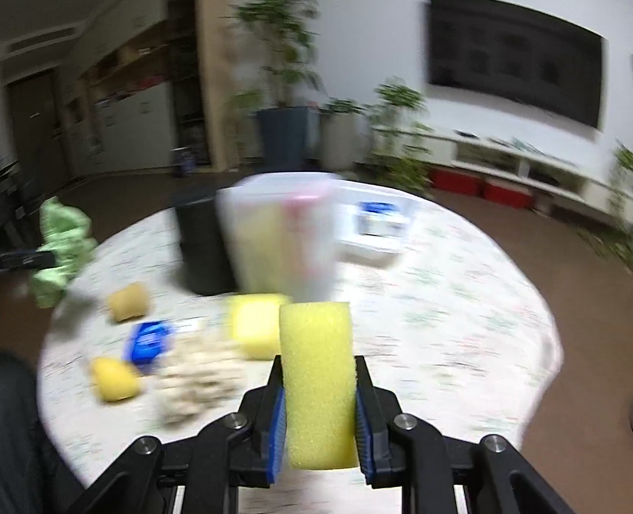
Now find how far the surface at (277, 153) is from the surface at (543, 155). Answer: It's about 1.87 m.
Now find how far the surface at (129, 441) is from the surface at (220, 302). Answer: It's about 0.18 m.
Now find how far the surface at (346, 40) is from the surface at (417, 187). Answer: It's about 1.23 m.
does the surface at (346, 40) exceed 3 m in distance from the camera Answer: Nope.
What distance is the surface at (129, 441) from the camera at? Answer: The depth is 0.17 m.
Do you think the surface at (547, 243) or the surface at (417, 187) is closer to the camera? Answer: The surface at (547, 243), by the look of it.
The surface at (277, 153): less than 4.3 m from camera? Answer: Yep.
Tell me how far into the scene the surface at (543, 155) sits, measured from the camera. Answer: It's about 1.50 m away.
